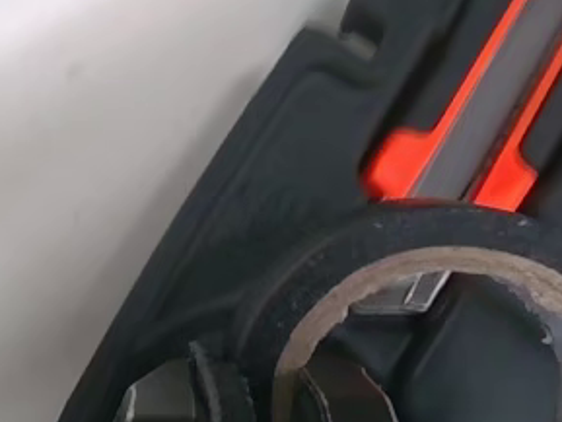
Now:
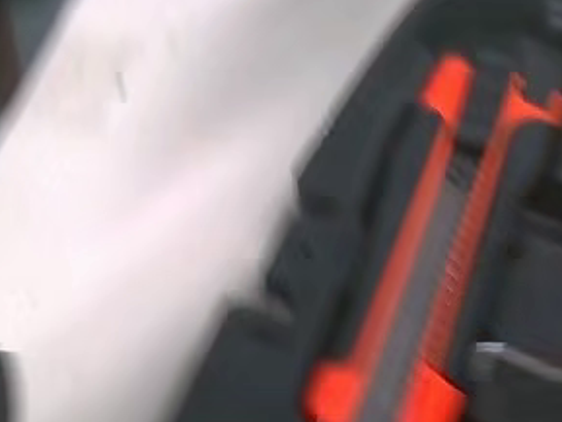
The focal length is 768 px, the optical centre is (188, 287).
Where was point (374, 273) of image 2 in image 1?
[475, 25]
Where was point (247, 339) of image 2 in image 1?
[319, 77]
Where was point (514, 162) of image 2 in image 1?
out of view
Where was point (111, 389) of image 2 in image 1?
[138, 102]
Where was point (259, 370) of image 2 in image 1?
[325, 117]
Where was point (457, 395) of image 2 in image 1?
[536, 190]
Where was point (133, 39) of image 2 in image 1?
out of view
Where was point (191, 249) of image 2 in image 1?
out of view
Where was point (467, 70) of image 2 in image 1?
out of view
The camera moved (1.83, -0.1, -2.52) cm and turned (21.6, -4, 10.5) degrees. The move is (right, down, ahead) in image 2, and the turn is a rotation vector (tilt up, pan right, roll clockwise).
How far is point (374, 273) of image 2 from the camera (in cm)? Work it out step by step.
Same point in image 1: (475, 25)
Lens distortion: small
Corrected for the turn = (475, 25) rotated by (-21.6, 4, -10.5) degrees = (492, 270)
Shift in x = 492 - 374 = 118 px
Pixels from centre = 492 - 188 = 304 px
Depth = (focal length * move right - pixels from centre * move ahead) / shift = (768 * 1.83 - 304 * (-2.52)) / 118 = (1405.44 - (-766.08)) / 118 = 2171.52 / 118 = 18.4 cm
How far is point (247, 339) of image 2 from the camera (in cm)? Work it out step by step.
Same point in image 1: (319, 77)
Lens distortion: small
Corrected for the turn = (319, 77) rotated by (-21.6, 4, -10.5) degrees = (356, 345)
Shift in x = 356 - 247 = 109 px
Pixels from centre = 356 - 188 = 168 px
Depth = (focal length * move right - pixels from centre * move ahead) / shift = (768 * 1.83 - 168 * (-2.52)) / 109 = (1405.44 - (-423.36)) / 109 = 1828.8 / 109 = 16.8 cm
